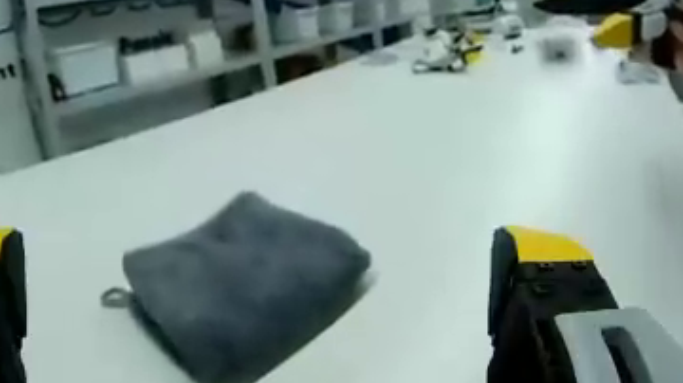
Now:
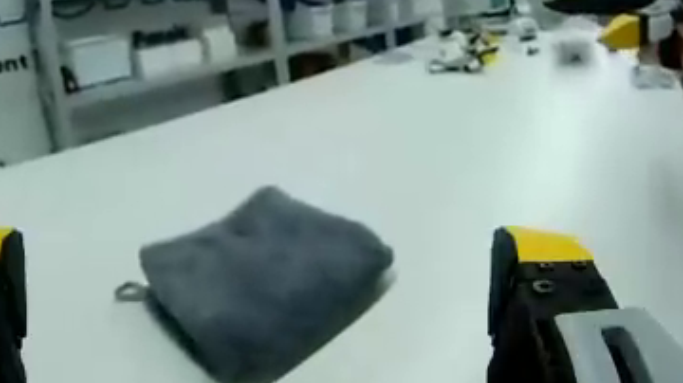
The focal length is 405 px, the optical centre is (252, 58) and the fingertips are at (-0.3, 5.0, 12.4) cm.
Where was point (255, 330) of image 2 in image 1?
[235, 334]
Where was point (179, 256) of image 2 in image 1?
[162, 262]
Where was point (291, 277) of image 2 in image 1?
[268, 282]
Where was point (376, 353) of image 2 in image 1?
[355, 355]
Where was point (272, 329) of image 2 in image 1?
[250, 333]
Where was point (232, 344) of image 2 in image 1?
[216, 346]
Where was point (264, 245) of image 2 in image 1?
[244, 250]
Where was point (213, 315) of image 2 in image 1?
[195, 319]
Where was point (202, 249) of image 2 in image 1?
[184, 254]
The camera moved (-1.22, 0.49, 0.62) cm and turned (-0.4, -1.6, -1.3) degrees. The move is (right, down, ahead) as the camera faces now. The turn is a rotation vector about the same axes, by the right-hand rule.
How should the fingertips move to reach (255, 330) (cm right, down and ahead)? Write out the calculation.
In image 1: (235, 334)
Lens distortion: too large to triangulate
Depth ~ 24.2 cm
Right of the camera ~ 0.2 cm
Down from the camera ~ 19.5 cm
From the fingertips = (right, down, depth) - fingertips = (0.2, 19.5, 24.2) - (-0.3, 5.0, 12.4) = (0.5, 14.5, 11.8) cm
Would the fingertips close on that exact spot? no
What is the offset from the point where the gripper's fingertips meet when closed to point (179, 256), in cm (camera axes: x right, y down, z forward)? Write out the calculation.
In image 1: (162, 262)
Lens distortion: too large to triangulate
Depth ~ 33.9 cm
Right of the camera ~ -6.8 cm
Down from the camera ~ 18.4 cm
From the fingertips = (right, down, depth) - fingertips = (-6.8, 18.4, 33.9) - (-0.3, 5.0, 12.4) = (-6.5, 13.4, 21.5) cm
Would the fingertips close on that exact spot? no
